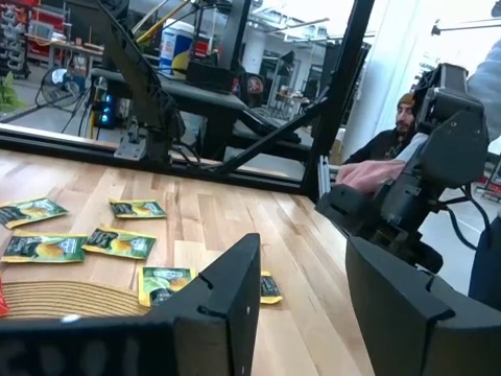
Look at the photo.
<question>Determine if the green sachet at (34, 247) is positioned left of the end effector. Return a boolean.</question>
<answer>true</answer>
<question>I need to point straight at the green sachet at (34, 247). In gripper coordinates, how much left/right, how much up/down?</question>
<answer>left 29.3 cm, then down 13.8 cm</answer>
